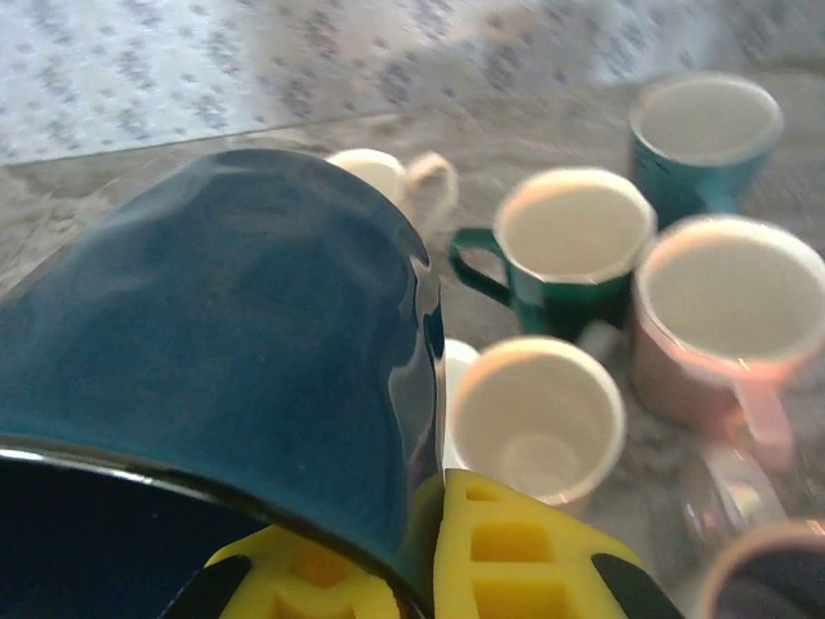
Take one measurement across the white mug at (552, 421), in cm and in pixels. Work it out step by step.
Actual size ≈ 7.9 cm
Endpoints: (460, 383), (621, 450)
Size in the image = √((621 - 460)² + (450 - 383)²) = 174 px
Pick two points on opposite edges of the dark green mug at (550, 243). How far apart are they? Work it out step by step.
Actual size ≈ 10.3 cm
Endpoints: (521, 325), (578, 167)
Size in the image = √((578 - 521)² + (325 - 167)²) = 168 px
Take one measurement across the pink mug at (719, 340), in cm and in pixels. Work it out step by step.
Actual size ≈ 11.5 cm
Endpoints: (696, 428), (753, 220)
Size in the image = √((753 - 696)² + (428 - 220)²) = 216 px
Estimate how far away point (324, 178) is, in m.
0.101
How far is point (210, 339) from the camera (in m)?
0.064
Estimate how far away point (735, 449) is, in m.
0.211
